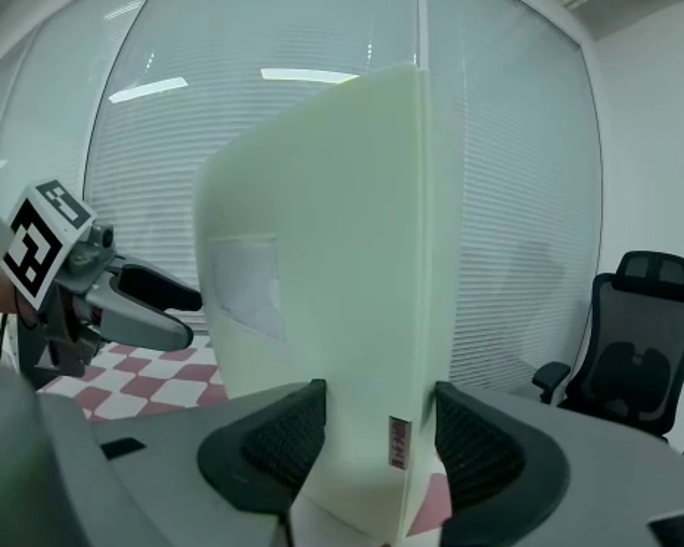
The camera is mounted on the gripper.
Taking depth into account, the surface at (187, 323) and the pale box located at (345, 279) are 71.5 cm apart.
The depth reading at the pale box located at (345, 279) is 8.8 cm.
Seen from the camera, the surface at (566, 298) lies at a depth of 73.7 cm.
